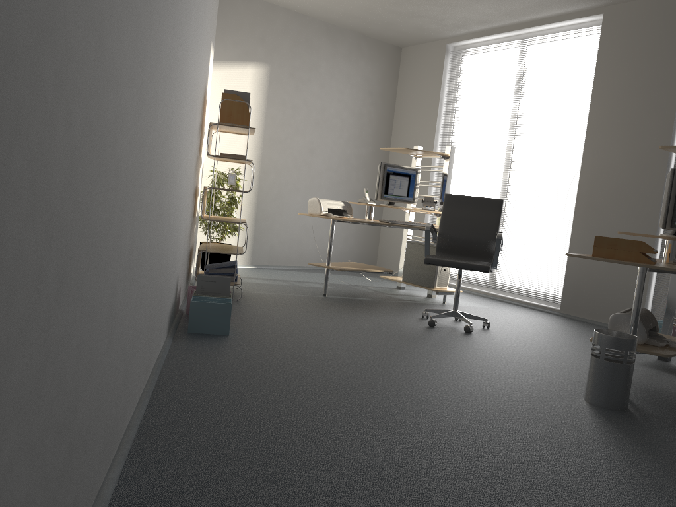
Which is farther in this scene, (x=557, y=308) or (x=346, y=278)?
(x=346, y=278)

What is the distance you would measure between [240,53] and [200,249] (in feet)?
9.13

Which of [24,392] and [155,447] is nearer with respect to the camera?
[24,392]

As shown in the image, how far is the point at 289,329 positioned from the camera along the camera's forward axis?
3907 mm

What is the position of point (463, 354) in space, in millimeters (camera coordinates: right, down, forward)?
(801, 645, 3749)

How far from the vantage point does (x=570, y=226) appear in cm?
583

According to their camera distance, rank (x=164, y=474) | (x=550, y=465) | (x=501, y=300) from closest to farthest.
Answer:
(x=164, y=474) → (x=550, y=465) → (x=501, y=300)

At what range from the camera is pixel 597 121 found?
5.58 m

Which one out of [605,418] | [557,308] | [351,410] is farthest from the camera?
[557,308]

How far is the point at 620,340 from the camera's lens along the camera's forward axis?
2.89m

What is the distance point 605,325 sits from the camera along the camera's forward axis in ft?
17.8

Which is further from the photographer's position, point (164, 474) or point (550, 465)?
point (550, 465)

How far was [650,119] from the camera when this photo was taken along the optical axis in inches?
204

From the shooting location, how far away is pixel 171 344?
3.21m

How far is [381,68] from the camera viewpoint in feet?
25.0

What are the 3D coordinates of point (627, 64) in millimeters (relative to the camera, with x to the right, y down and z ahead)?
(2654, -1734, 5368)

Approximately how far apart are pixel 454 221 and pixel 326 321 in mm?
1423

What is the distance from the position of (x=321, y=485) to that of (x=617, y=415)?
68.7 inches

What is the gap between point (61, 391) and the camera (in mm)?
1100

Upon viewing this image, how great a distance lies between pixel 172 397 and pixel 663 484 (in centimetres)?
190

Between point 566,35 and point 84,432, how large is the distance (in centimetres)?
603

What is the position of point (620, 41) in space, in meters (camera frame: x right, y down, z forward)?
(2.62, -1.97, 5.43)

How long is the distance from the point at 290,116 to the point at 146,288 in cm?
503
